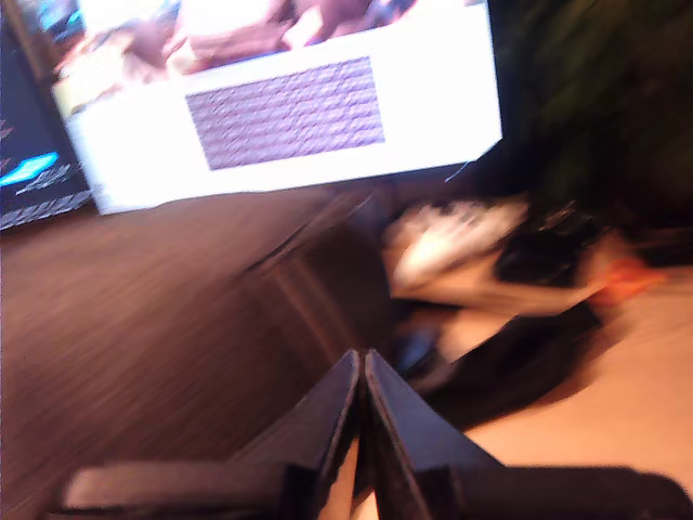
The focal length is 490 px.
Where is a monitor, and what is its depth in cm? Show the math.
Location: (188, 98)
Endpoints: (59, 106), (498, 106)
Size in the image = 498 - 59 = 439 px
Real size ≈ 56.3 cm
Depth = focal length · real size / size in the image = 490 · 56.3 / 439 = 62.8 cm
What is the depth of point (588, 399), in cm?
36.7
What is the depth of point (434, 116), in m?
0.551
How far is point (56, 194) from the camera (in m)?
0.684
